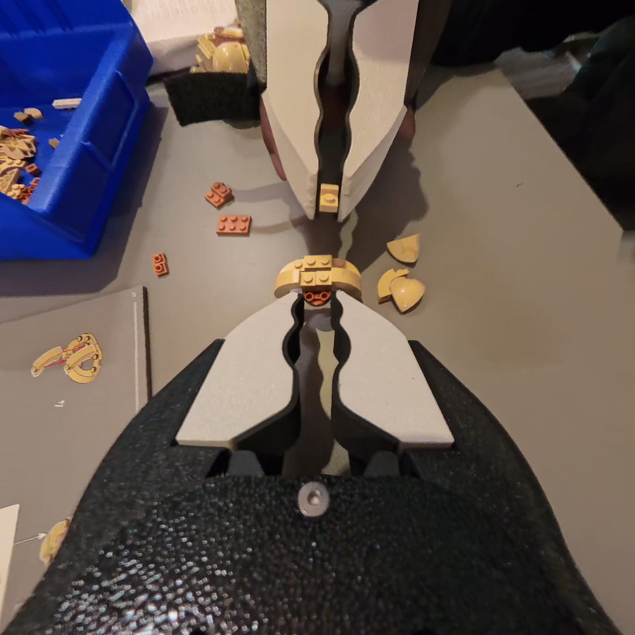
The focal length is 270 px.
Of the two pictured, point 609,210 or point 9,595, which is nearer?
point 9,595

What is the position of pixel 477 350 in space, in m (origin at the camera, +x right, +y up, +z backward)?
(0.093, -0.019, -0.155)

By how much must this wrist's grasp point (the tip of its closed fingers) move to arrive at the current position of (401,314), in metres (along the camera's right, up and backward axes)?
(0.053, -0.009, -0.024)

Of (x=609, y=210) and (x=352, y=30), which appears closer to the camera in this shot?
(x=352, y=30)

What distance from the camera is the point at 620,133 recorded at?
7.31 inches

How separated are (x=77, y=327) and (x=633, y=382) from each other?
1.076ft

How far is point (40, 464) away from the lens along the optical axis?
14.4 centimetres

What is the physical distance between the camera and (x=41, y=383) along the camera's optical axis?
0.161 m

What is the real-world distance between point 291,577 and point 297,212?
0.657ft

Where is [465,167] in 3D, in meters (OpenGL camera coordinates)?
(0.115, 0.117, -0.207)

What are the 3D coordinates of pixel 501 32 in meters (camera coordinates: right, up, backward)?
(0.158, 0.244, -0.228)

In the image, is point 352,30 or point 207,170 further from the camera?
point 207,170

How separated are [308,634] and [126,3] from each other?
0.445 m

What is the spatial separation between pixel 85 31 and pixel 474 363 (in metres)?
0.388

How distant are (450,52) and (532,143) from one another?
0.116 m

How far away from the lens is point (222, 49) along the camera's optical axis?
20.2 cm

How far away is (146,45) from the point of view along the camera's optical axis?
0.229m

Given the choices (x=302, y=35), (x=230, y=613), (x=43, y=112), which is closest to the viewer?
(x=230, y=613)

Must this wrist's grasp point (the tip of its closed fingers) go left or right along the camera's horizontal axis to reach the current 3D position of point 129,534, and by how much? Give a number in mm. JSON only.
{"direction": "left", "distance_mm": 31}

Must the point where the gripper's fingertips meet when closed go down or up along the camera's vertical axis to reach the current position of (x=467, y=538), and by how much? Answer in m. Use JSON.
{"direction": "down", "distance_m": 0.048}

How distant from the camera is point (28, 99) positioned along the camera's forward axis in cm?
26.2

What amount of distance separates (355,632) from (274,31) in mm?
181

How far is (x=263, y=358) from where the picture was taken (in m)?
0.086

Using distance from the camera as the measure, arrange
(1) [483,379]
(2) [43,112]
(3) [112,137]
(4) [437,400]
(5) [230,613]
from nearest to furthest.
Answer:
(5) [230,613] < (4) [437,400] < (1) [483,379] < (3) [112,137] < (2) [43,112]

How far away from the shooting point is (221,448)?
0.061 m

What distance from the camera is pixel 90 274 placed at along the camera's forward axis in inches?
7.56

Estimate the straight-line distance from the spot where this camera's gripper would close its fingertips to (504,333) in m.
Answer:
0.114
